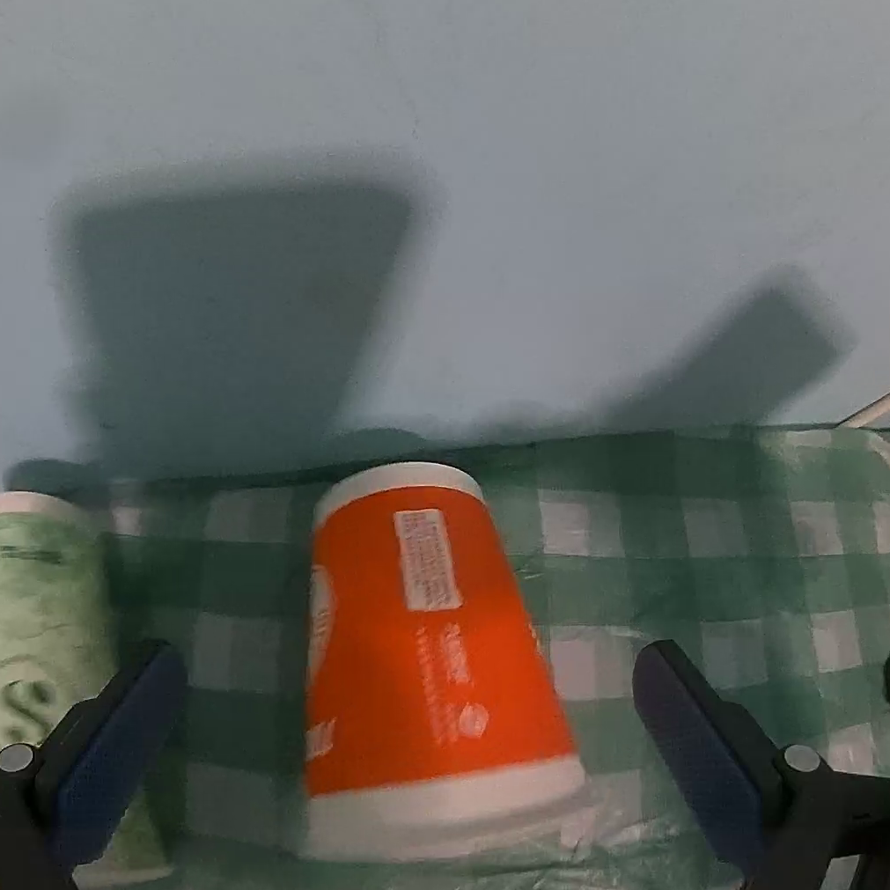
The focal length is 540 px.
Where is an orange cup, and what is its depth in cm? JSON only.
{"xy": [442, 747], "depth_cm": 11.2}
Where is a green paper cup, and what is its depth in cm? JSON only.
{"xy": [25, 632], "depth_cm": 13.1}
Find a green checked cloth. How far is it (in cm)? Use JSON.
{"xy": [779, 553], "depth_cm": 21.6}
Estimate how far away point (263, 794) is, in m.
0.171
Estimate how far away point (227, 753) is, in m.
0.177
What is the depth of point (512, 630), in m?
0.140
